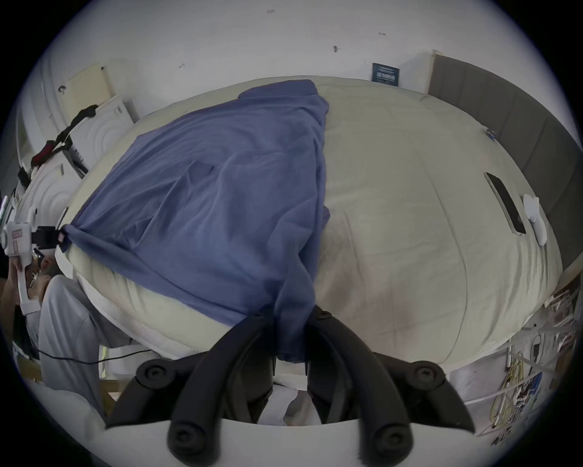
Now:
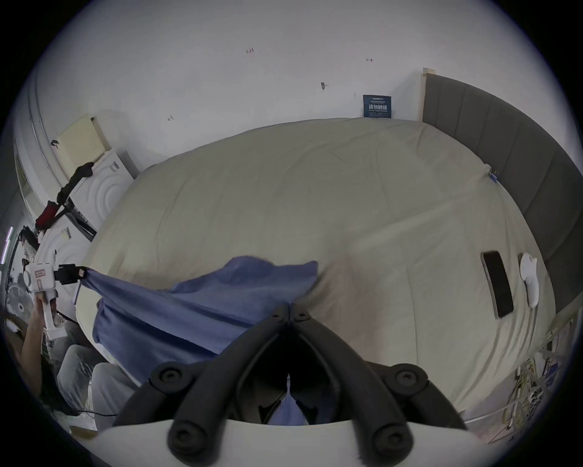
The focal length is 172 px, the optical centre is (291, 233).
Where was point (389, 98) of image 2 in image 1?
[397, 70]
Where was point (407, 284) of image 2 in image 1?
[416, 158]
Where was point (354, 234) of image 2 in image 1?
[358, 121]
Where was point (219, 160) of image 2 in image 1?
[226, 93]
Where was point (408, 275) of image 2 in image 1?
[416, 153]
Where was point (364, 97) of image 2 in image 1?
[374, 65]
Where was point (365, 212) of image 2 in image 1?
[368, 114]
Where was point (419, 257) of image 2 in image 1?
[424, 146]
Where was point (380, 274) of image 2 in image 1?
[387, 145]
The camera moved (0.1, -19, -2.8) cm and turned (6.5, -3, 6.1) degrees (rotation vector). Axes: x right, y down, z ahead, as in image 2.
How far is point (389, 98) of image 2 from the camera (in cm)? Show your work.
Match in image 1: (397, 70)
Lens distortion: too large to triangulate
Depth ~ 67.7 cm
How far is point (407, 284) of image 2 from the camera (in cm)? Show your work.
Match in image 1: (416, 158)
Lens distortion: too large to triangulate
Depth ~ 22.7 cm
